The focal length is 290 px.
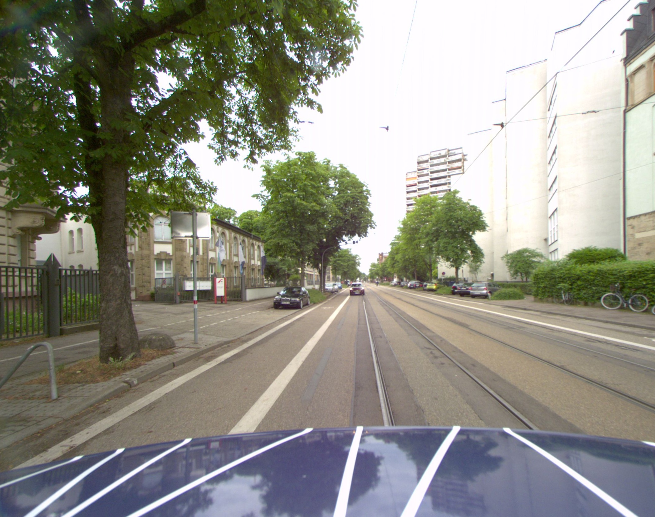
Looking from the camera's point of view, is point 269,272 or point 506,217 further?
point 269,272

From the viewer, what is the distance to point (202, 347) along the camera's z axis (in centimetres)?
774

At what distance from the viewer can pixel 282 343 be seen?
319 inches

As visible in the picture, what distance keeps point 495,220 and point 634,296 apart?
2935 cm

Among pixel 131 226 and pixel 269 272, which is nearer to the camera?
pixel 131 226

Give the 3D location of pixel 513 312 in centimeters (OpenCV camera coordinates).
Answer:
(1013, 291, 1430)

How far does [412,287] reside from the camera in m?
51.4

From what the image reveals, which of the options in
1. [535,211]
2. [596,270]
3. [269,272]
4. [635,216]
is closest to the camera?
[596,270]

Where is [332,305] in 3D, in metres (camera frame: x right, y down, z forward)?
(0.46, 3.43, 20.60)

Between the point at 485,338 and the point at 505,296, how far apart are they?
15.7m

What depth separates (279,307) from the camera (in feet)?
57.4

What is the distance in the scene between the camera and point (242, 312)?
16540 millimetres

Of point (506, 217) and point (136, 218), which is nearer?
point (136, 218)

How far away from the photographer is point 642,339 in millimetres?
6900

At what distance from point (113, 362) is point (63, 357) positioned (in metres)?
2.77

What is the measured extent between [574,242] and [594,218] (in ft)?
7.86

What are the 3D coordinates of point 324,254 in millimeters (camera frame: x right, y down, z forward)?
(-173, -392, 34018)

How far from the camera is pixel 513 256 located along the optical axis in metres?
28.2

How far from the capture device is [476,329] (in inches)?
357

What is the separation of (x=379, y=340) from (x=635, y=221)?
20.3 metres

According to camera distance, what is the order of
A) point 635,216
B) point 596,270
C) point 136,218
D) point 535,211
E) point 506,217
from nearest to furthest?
1. point 136,218
2. point 596,270
3. point 635,216
4. point 535,211
5. point 506,217

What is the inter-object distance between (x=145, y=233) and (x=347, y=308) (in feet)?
40.1

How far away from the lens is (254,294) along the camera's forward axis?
23.7 metres
